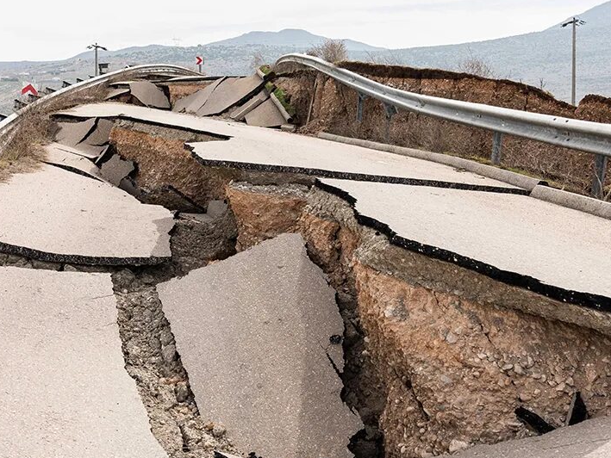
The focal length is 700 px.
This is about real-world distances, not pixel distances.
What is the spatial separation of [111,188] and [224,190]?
189 cm

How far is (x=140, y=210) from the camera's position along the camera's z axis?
6.98 meters

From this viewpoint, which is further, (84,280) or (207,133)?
(207,133)

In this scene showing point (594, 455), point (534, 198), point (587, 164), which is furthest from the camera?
point (587, 164)

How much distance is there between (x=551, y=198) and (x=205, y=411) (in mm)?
3907

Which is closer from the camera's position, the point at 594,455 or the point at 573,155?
the point at 594,455

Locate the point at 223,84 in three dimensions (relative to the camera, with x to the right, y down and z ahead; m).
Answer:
(-1.83, -3.22, 15.54)

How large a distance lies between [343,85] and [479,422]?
919 cm

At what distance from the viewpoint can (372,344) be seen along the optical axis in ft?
13.4

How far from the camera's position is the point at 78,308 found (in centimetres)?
433

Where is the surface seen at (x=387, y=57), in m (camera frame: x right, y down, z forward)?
(1.41, -2.97, 12.12)

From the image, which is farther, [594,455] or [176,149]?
[176,149]

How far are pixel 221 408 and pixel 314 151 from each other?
497 centimetres

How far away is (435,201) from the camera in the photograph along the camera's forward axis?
5483 millimetres

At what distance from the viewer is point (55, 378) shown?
343 cm

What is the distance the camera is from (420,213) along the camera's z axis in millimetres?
4846

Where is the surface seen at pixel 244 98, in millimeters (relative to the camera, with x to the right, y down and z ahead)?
(-1267, -2693, 14373)

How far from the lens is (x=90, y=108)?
12.9 meters

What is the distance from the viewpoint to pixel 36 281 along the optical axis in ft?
15.2

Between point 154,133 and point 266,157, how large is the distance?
3152 mm

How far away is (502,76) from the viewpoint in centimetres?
1051

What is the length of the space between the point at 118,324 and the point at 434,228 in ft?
6.68

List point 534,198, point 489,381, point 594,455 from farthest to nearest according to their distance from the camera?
point 534,198 → point 489,381 → point 594,455
